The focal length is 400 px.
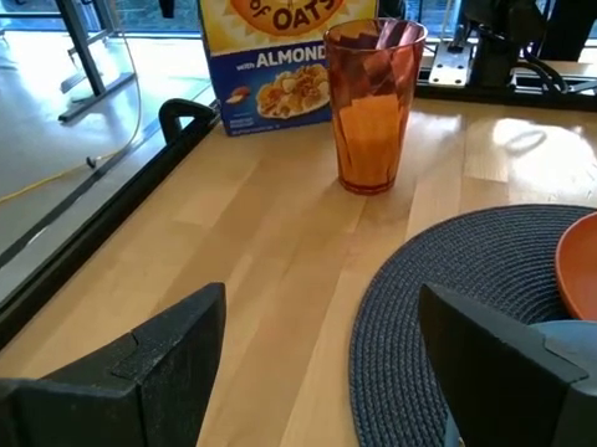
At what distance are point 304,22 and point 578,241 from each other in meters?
0.357

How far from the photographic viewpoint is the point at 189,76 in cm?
301.7

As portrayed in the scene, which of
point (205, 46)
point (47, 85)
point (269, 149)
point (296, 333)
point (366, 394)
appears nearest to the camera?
point (366, 394)

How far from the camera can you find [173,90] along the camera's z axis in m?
2.836

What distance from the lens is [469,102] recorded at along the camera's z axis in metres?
0.575

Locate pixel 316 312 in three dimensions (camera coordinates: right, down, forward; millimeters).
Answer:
(14, 72, 325)

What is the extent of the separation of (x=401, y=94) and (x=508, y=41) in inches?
10.13

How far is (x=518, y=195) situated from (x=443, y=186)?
0.073m

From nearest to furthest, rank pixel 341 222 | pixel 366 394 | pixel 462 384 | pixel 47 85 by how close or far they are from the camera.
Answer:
pixel 462 384
pixel 366 394
pixel 341 222
pixel 47 85

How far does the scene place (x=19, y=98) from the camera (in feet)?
9.552

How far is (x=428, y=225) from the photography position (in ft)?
1.291

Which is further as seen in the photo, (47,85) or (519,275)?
(47,85)

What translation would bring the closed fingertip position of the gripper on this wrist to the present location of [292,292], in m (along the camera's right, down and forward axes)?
(-0.011, 0.038, 0.232)

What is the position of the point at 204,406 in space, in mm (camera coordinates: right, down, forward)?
(-21, 41, 88)

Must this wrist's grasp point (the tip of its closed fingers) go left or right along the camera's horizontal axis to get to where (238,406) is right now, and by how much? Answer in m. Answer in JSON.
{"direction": "left", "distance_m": 0.047}

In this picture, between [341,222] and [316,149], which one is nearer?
[341,222]

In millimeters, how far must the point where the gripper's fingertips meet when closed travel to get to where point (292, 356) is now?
202

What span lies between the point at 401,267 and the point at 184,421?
0.297 meters

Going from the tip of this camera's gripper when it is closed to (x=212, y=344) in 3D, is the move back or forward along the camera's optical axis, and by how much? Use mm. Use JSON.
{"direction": "back", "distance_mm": 18}

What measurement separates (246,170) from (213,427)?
0.974 ft

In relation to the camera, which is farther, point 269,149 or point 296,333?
point 269,149

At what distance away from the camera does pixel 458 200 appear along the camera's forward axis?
0.418m

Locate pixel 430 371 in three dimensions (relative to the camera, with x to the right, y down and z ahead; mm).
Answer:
(91, 103, 279)

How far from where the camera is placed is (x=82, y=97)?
2.828 metres

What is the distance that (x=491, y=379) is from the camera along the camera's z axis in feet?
0.247

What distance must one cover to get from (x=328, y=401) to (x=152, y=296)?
6.91 inches

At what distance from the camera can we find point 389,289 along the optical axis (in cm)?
33.4
